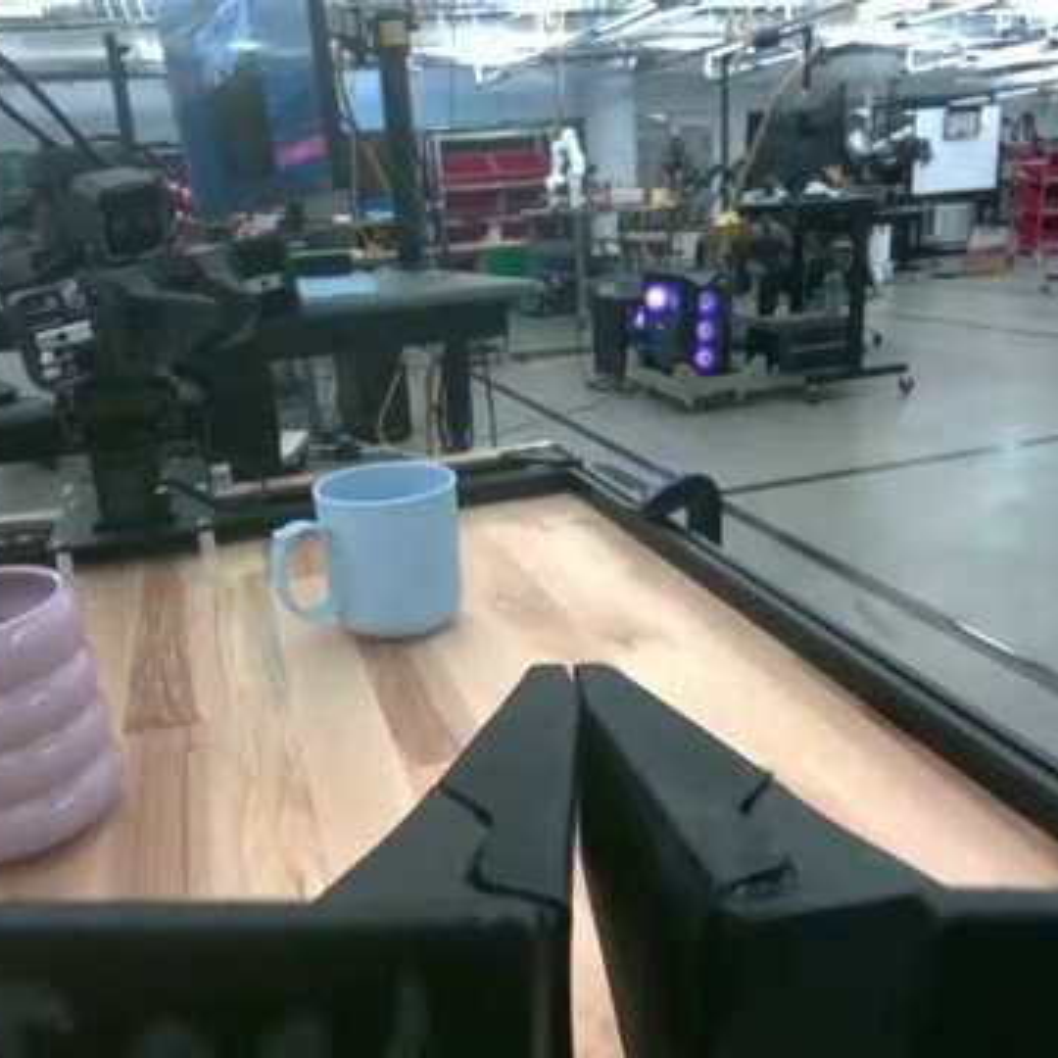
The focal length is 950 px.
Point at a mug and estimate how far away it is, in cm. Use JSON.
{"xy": [386, 524], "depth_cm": 54.4}
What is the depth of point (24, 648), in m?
0.373
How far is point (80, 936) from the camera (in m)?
0.034
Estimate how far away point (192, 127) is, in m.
1.326
